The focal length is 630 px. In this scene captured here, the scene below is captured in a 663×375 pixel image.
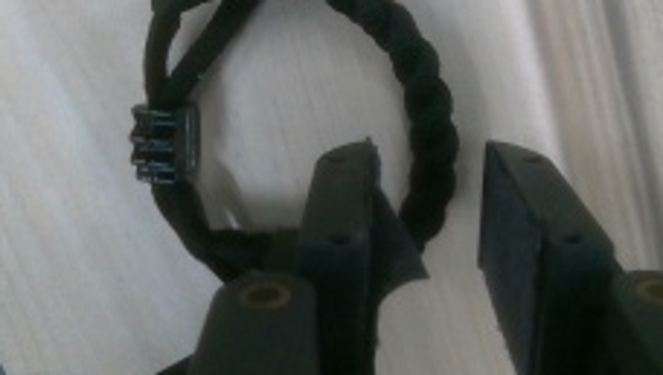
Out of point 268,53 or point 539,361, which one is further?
point 268,53

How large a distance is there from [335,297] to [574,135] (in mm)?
63

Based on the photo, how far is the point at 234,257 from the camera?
117 millimetres

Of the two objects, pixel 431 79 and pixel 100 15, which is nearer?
pixel 431 79

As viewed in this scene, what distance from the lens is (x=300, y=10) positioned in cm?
11.4

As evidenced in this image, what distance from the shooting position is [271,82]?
11.9cm

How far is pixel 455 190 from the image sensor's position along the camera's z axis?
0.110 metres

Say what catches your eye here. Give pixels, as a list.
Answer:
- black braided bracelet [417, 77]

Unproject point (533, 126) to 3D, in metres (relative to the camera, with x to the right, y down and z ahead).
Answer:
(0.037, -0.011, 0.114)

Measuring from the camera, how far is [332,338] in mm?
75

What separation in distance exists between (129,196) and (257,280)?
6.6 centimetres

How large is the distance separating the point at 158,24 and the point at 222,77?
1.9 centimetres

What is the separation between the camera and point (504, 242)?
85mm

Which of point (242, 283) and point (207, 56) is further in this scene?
point (207, 56)

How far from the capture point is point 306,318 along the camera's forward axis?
0.068 meters

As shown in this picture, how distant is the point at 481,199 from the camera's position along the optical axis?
0.113m

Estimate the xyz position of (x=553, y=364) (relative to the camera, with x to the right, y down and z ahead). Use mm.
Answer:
(26, 21, 74)

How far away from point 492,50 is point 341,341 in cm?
6.2
